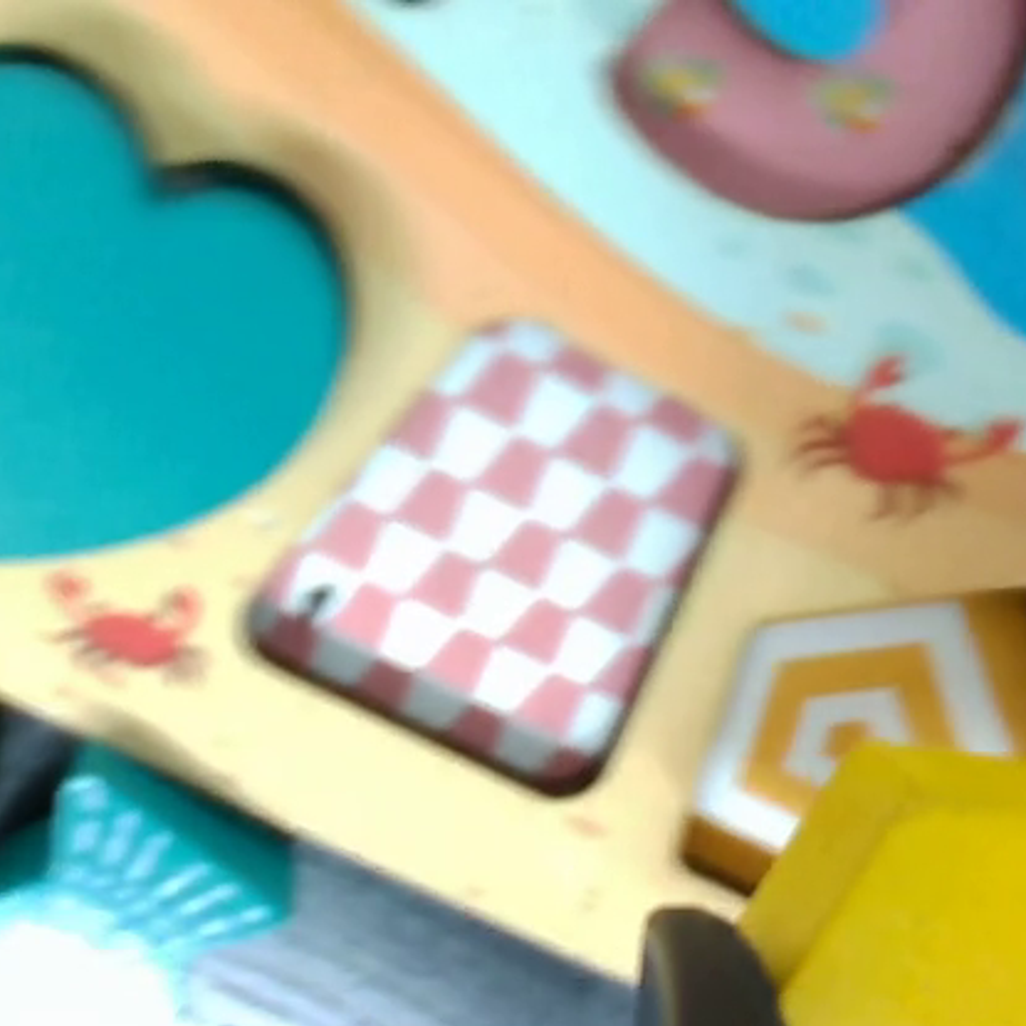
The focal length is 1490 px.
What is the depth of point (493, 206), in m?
0.111
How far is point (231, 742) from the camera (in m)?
0.128
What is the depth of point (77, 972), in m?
0.130
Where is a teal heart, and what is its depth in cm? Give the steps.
Position in the image: (105, 344)
Endpoints: (24, 58), (165, 527)
Apparent size = sqrt((165 - 24)**2 + (527 - 58)**2) = 490 px
Real size ~ 3.4 cm
Distance = focal length * real size / apparent size = 1490 * 3.4 / 490 = 10.3 cm
